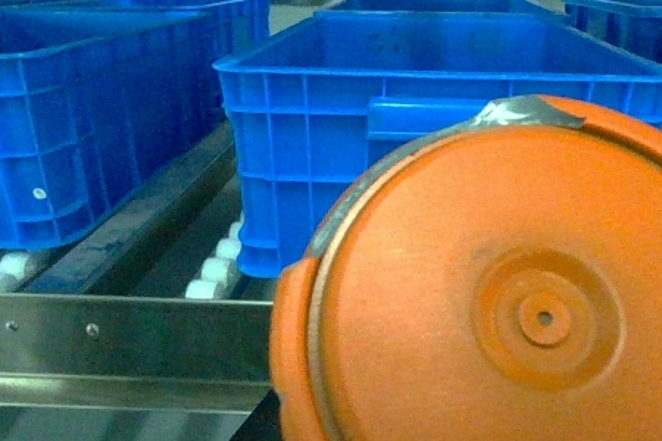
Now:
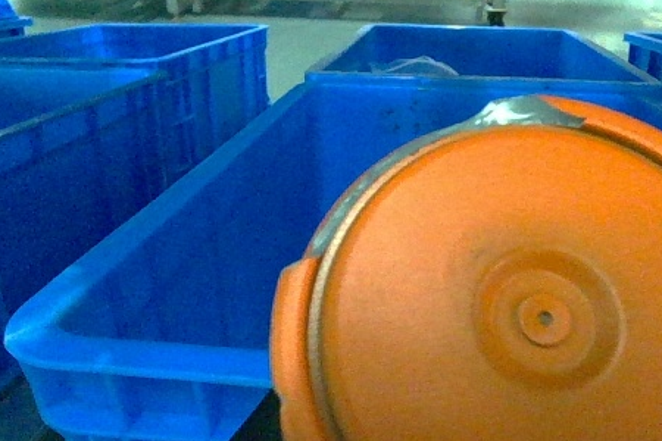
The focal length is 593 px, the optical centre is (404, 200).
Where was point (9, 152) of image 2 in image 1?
[134, 42]
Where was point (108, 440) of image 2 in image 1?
[257, 119]
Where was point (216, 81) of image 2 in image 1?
[236, 31]
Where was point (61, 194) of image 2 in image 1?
[156, 81]
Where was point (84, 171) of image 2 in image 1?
[167, 69]
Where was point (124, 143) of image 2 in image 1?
[187, 57]
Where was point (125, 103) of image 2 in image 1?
[187, 29]
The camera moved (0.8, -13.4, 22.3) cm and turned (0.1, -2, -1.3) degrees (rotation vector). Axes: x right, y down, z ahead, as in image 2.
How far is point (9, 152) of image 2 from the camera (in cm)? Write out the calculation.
Same point in image 1: (134, 42)
Lens distortion: small
Corrected for the turn = (134, 42) rotated by (-0.1, 2, 1.3) degrees = (162, 40)
Disparity in x = 162 - 9 = 153 px
Pixels from centre = 162 - 404 = -242 px
Depth = (focal length × move right - pixels from centre × move ahead) / disparity = (593 × 0.8 - (-242) × 22.3) / 153 = (474.4 - (-5396.6)) / 153 = 5871 / 153 = 38.4 cm
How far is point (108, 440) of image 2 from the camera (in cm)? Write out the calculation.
Same point in image 1: (257, 119)
Lens distortion: small
Corrected for the turn = (257, 119) rotated by (-0.1, 2, 1.3) degrees = (281, 118)
Disparity in y = 118 - 440 = -322 px
Pixels from centre = 118 - 200 = -82 px
Depth = (focal length × move down - pixels from centre × move ahead) / disparity = (593 × (-13.4) - (-82) × 22.3) / (-322) = (-7946.2 - (-1828.6)) / (-322) = -6117.6 / (-322) = 19.0 cm
